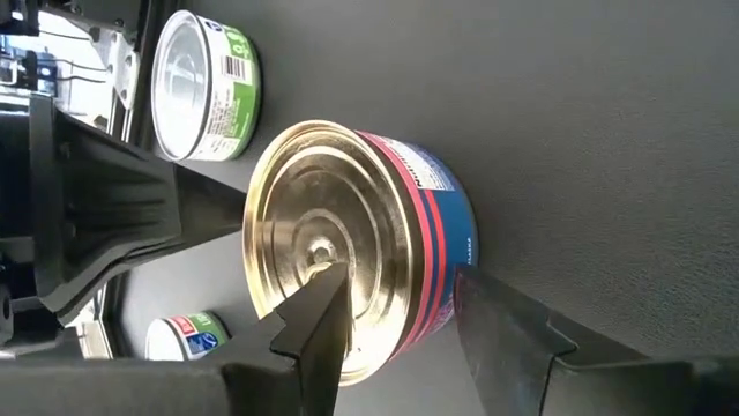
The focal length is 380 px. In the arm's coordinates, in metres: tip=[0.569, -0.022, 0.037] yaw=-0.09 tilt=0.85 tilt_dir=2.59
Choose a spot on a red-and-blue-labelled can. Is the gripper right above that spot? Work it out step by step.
Red-and-blue-labelled can: pixel (329, 220)
Spot straight below the gripper: (407, 276)
Offset right in the image ~ -0.024 m
Offset up in the image ~ 0.017 m
Image right, in the arm's axes = (cos(yaw), sin(yaw)) = (cos(-0.09), sin(-0.09)) = (0.996, -0.090)
Image up, in the arm's axes = (-sin(yaw), cos(yaw)) = (0.090, 0.996)
Move = offset right * image right + offset up * image up = -0.024 * (0.996, -0.090) + 0.017 * (0.090, 0.996) = (-0.022, 0.019) m
Goal = tip + move = (0.569, -0.022) + (-0.022, 0.019) = (0.547, -0.003) m
Length of the move = sqrt((-0.022)**2 + 0.019**2) = 0.029 m
Lined up (within 0.02 m)? 0.029 >= 0.02, so no
